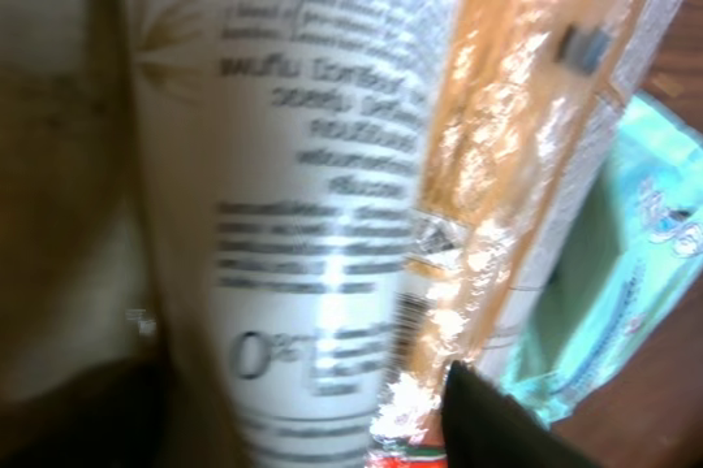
**Question:** how much the gripper must go left-right, up-down and front-back for touching the tube at pixel (305,222), in cm? Use a full sentence.
**Answer:** Relative to the gripper's fingertips, the tube at pixel (305,222) is positioned 0.3cm to the right, 4.9cm up and 1.9cm back.

